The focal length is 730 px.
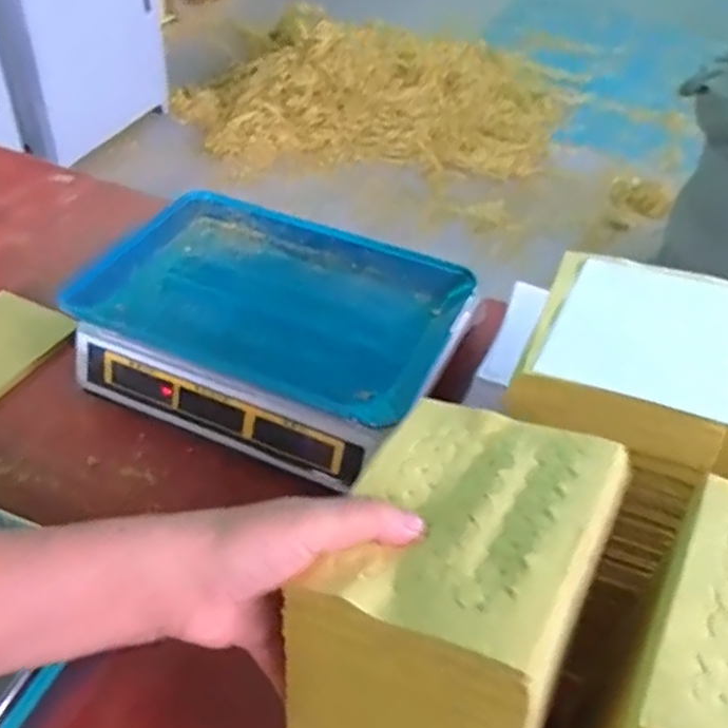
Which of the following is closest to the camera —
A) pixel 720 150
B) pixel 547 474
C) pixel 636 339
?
pixel 547 474

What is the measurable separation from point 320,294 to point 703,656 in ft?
1.593

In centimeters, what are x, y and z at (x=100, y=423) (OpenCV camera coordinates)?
(-24.6, 5.6, 65.9)

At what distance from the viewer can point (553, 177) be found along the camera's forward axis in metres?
2.769

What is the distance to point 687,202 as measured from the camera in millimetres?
2172

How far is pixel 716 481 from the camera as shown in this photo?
15.23 inches

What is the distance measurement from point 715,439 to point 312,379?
35.4cm

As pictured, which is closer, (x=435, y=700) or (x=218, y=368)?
(x=435, y=700)

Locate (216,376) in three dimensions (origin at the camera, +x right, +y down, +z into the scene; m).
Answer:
(-0.133, 0.011, 0.647)

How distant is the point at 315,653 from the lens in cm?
33.4

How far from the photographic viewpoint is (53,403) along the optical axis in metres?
0.667

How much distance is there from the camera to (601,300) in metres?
0.530

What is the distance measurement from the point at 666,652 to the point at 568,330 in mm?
270

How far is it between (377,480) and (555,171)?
2.608 metres

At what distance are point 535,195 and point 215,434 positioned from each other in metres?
2.338

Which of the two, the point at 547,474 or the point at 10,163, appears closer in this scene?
the point at 547,474

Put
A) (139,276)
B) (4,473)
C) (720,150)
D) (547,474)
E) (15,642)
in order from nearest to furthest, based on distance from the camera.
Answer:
(15,642) → (547,474) → (4,473) → (139,276) → (720,150)

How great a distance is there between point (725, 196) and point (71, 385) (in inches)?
76.42

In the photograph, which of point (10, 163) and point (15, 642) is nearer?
point (15, 642)

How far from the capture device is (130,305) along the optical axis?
66.7cm

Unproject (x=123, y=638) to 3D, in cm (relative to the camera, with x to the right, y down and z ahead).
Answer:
(-10.6, 12.1, 30.4)

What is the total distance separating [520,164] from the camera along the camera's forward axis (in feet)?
9.218

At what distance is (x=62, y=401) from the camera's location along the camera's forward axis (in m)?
0.667
